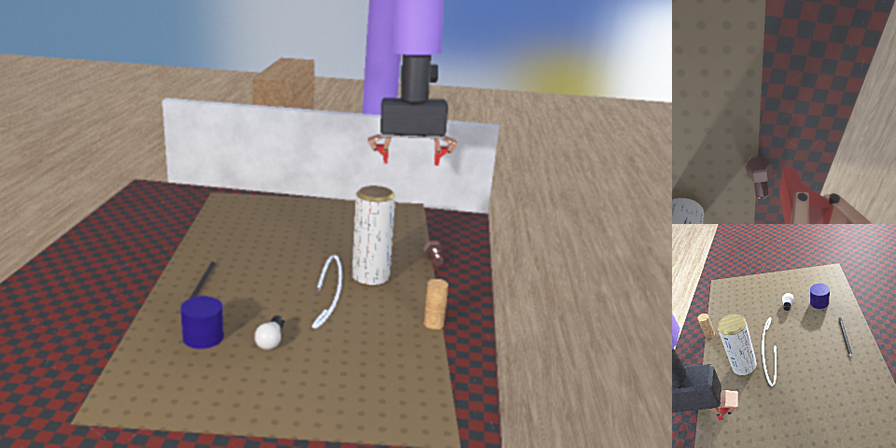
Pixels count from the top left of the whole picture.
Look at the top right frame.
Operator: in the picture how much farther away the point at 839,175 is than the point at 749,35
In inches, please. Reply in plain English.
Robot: Estimated 43.6 in.
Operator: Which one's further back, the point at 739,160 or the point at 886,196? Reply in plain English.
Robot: I'd go with the point at 886,196.
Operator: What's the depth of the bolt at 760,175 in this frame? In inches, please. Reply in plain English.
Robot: The camera is 10.6 in from the bolt at 760,175.
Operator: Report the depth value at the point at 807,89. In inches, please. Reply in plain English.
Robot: Approximately 10.1 in.
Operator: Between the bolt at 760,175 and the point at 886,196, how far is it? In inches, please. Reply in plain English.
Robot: Approximately 54.0 in.
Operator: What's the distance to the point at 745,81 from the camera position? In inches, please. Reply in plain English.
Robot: About 9.4 in.
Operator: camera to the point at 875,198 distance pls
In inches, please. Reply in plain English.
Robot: Depth: 57.2 in.
